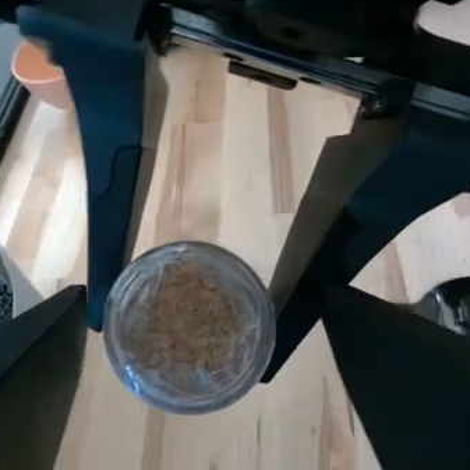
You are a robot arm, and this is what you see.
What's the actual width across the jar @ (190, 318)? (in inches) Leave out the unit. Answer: 1.5
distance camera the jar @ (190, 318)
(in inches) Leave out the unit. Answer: 3.9
